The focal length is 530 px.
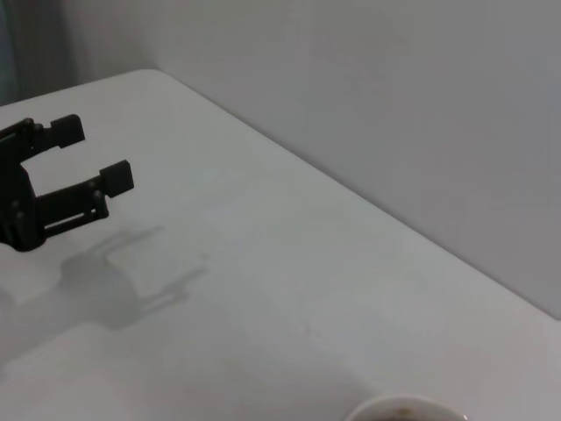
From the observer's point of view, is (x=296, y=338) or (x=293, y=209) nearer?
(x=296, y=338)

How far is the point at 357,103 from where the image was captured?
461 millimetres

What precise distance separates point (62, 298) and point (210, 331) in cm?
11.3

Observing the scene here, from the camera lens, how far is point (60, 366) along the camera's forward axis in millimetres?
350

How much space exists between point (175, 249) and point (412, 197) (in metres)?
0.21

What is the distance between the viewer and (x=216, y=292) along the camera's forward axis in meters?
0.41

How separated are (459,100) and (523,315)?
0.17m

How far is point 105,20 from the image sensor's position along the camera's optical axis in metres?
0.74

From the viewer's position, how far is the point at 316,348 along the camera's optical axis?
0.38 meters

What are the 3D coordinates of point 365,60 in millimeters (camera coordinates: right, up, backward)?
(64, 122, -432)

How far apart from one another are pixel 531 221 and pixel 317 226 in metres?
0.17

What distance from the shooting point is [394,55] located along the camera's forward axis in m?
0.41

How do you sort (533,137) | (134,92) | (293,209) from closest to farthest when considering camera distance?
(533,137) < (293,209) < (134,92)

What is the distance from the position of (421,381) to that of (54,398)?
236 millimetres

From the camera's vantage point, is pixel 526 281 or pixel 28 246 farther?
pixel 526 281

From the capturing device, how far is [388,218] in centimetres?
49.2

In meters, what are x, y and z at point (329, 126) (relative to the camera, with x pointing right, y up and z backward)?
(0.040, 0.080, -0.500)

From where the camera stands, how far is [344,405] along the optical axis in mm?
343

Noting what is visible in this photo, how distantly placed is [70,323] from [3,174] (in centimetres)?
15.2

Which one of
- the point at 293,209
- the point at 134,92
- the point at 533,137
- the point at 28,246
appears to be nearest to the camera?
the point at 28,246

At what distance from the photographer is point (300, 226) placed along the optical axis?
476 mm

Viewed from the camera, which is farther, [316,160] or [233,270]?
[316,160]

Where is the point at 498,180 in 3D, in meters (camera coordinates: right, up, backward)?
(0.154, 0.023, -0.389)
